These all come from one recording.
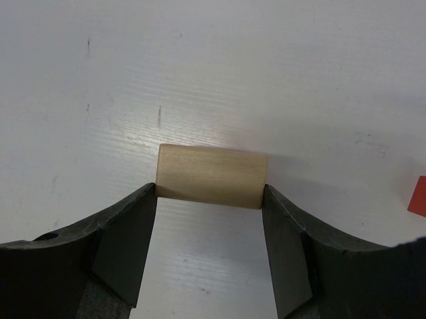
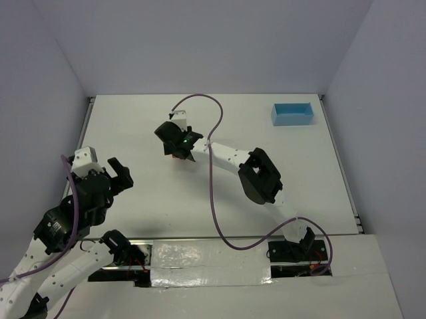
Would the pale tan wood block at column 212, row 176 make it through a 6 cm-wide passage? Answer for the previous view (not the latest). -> Yes.
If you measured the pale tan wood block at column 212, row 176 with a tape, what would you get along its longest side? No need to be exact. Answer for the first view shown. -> About 6 cm.
